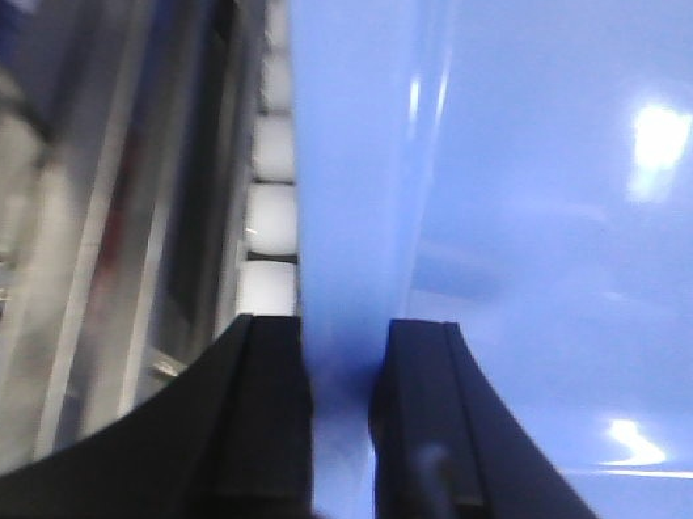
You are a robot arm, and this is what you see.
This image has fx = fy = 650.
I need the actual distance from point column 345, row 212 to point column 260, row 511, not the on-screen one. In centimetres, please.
3.9 centimetres
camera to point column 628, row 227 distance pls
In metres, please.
0.188 metres
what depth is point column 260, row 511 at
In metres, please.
0.075 metres
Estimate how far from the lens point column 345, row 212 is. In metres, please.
0.090 metres
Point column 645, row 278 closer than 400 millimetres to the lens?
yes
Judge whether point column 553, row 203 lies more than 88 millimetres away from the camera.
yes
